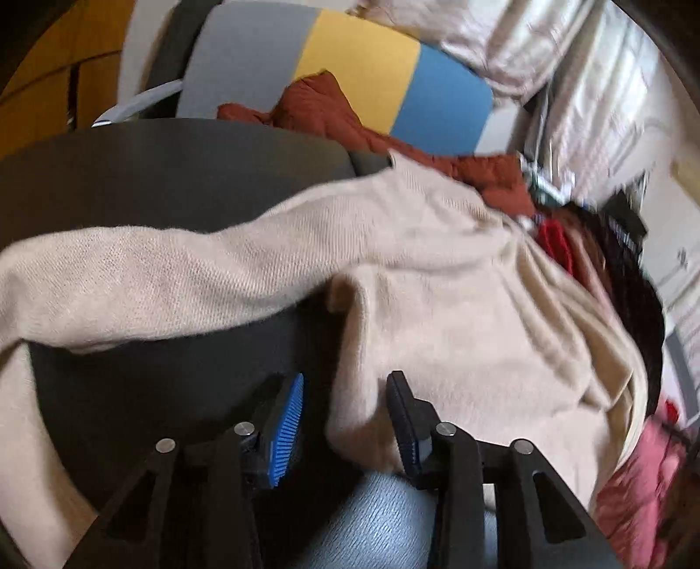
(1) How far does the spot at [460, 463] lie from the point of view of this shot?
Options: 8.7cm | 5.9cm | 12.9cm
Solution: 5.9cm
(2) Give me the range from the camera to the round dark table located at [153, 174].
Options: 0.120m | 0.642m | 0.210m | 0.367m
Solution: 0.210m
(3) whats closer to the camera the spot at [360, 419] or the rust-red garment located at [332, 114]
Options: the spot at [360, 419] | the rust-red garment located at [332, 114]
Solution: the spot at [360, 419]
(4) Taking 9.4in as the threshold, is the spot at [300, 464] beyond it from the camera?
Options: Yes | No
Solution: No
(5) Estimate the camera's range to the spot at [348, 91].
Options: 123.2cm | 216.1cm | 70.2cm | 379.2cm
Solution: 70.2cm
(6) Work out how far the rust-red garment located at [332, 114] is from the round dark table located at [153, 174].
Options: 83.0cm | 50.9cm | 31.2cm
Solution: 50.9cm
